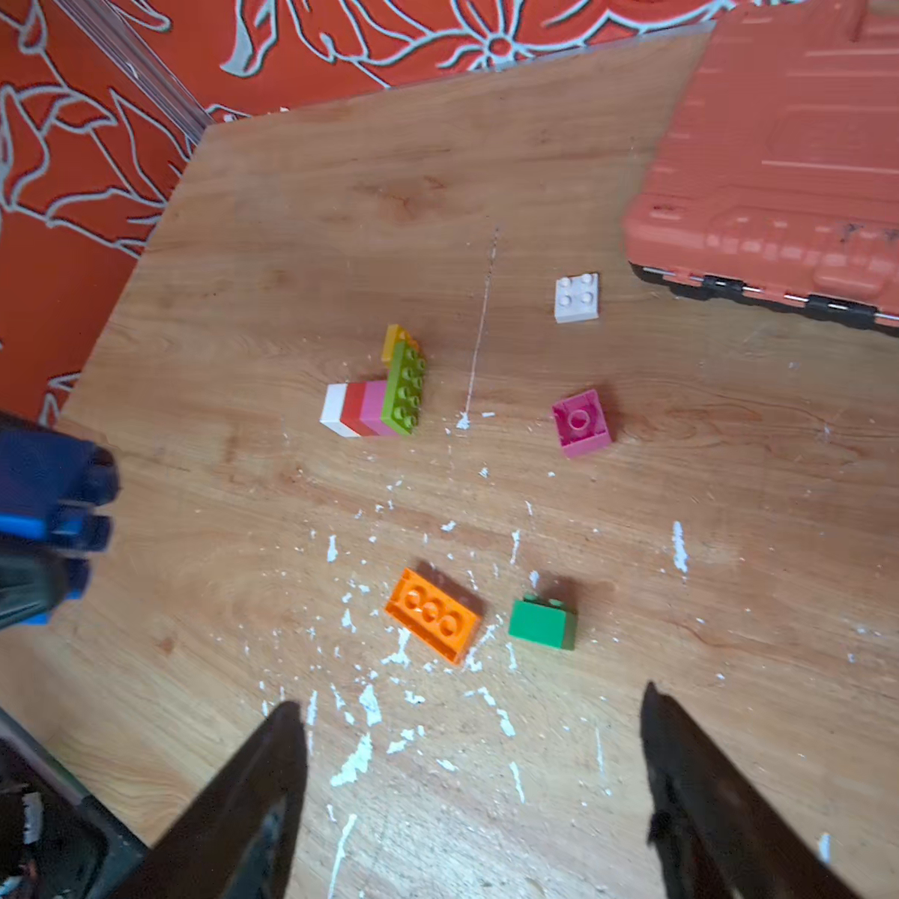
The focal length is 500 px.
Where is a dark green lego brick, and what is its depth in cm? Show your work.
Location: (542, 622)
Opposite edges: (513, 613), (575, 629)
Apparent span = √((575 - 513)² + (629 - 613)²) = 64 px
True span ≈ 3.6 cm
Distance from the camera = focal length × true span / apparent span = 500 × 3.6 / 64 = 28.1 cm
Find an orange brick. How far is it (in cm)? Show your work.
Location: (422, 607)
Opposite edges: (394, 591), (469, 642)
Apparent span = √((469 - 394)² + (642 - 591)²) = 91 px
True span ≈ 6.3 cm
Distance from the camera = focal length × true span / apparent span = 500 × 6.3 / 91 = 34.6 cm
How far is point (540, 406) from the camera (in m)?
0.371
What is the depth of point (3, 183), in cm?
60.5
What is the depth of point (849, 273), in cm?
26.7
